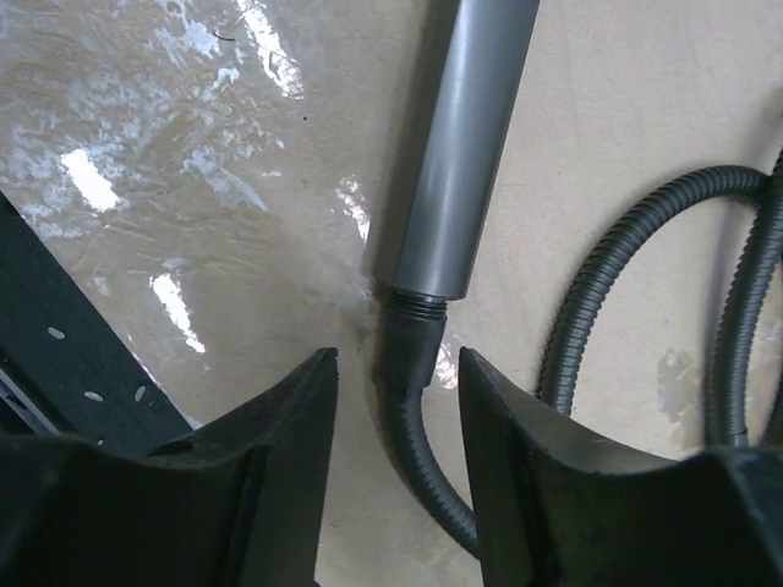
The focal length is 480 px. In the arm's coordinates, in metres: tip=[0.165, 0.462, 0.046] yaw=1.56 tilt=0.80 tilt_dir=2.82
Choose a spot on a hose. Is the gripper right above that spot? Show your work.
Hose: at (724, 180)
Where the gripper would land: (381, 346)
Offset right in the image ~ 0.149 m
Offset up in the image ~ 0.062 m
Image right, in the arm's axes = (cos(yaw), sin(yaw)) = (cos(1.56), sin(1.56)) = (0.011, 1.000)
Image up, in the arm's axes = (-sin(yaw), cos(yaw)) = (-1.000, 0.011)
Move = offset right * image right + offset up * image up = 0.149 * (0.011, 1.000) + 0.062 * (-1.000, 0.011) = (-0.060, 0.150) m
New position = tip + move = (0.165, 0.462) + (-0.060, 0.150) = (0.105, 0.612) m
Length of the move = sqrt((-0.060)**2 + 0.150**2) = 0.162 m
Lined up (within 0.02 m)? 0.162 >= 0.02, so no
